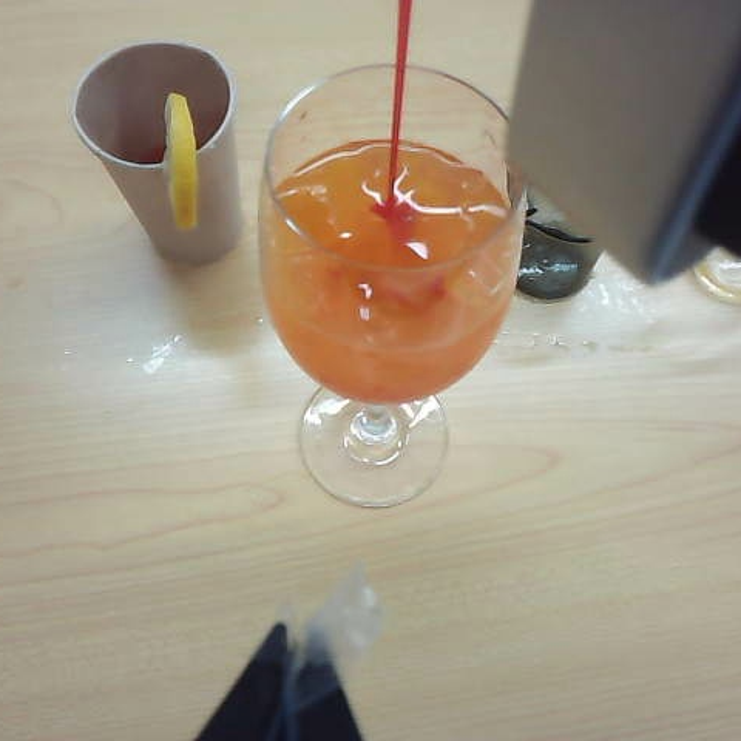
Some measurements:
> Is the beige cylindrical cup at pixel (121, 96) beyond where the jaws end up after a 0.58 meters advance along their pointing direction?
no
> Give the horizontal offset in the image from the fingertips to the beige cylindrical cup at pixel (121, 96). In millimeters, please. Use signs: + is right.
-110
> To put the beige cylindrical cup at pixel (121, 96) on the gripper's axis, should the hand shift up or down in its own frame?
up
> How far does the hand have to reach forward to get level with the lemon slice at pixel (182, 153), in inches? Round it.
9
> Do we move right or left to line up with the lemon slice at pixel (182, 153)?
left
